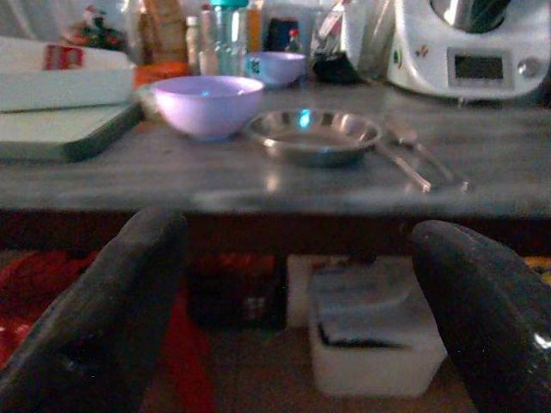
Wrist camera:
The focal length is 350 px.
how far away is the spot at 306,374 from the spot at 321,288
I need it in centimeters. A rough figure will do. 28
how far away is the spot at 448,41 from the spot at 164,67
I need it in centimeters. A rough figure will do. 61
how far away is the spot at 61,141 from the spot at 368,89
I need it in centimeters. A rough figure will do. 61
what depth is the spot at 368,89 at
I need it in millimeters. 774
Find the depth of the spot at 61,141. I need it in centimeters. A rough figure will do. 39
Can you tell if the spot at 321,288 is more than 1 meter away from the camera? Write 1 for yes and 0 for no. 0
